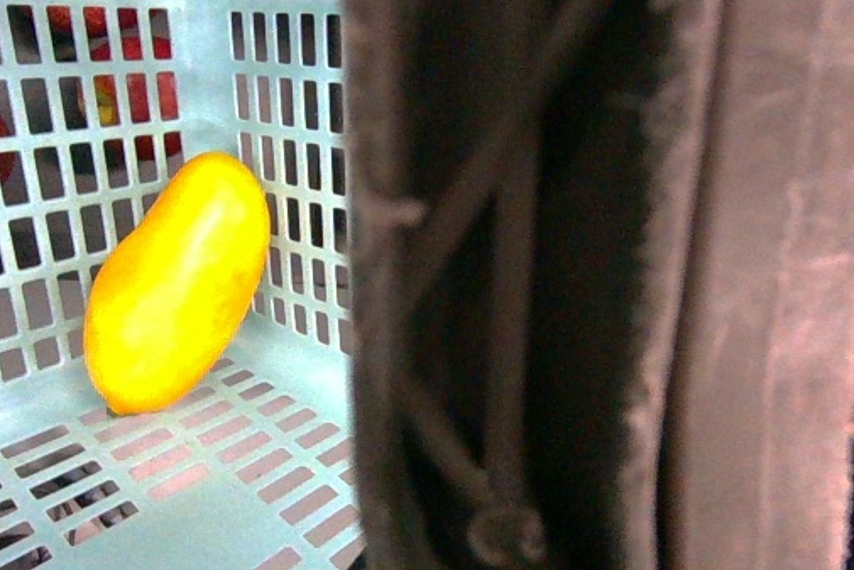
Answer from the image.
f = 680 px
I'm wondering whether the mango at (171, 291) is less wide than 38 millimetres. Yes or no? No
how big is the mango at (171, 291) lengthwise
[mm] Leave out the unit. 107
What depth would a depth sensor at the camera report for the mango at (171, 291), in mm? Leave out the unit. 277
